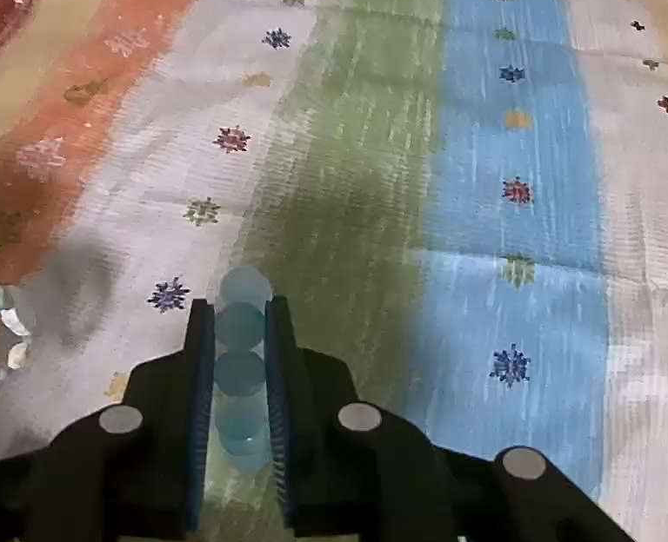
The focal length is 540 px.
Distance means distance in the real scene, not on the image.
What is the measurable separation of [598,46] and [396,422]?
452 millimetres

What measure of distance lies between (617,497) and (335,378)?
230mm

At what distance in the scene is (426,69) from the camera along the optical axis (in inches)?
15.14

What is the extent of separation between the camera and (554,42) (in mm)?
407

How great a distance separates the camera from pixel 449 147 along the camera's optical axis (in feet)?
1.14

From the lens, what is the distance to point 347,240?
312 mm

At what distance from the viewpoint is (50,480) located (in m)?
0.06

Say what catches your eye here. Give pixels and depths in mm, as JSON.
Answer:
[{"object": "striped bedspread", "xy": [504, 148], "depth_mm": 347}]

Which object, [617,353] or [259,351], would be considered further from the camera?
[617,353]

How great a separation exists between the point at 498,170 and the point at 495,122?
0.04m

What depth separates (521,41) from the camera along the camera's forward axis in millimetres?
408

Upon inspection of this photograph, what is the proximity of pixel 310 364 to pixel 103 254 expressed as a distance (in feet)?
0.78

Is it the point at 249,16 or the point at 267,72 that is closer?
the point at 267,72

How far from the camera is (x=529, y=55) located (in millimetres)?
398

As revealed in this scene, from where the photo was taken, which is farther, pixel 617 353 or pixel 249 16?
pixel 249 16

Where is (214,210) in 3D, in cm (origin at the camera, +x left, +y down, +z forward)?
(7.2, -3.6, 31.7)

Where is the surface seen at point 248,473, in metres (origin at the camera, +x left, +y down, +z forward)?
(0.038, 0.099, 0.244)

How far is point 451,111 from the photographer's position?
36.3cm
